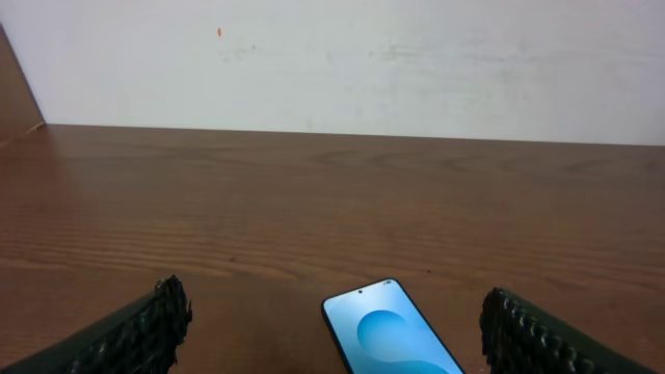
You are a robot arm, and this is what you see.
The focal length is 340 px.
1. Does the robot need to move its hand up or down, as its camera sees things, to point at the phone at column 389, row 342?
Down.
2. Is the gripper going to be short of the phone at column 389, row 342 even after moving 0.2 m in the direction it points? Reply YES or NO.
NO.
3. How far laterally do the gripper fingers have to travel to be aligned with the phone at column 389, row 342 (m)?
Right 0.041 m.
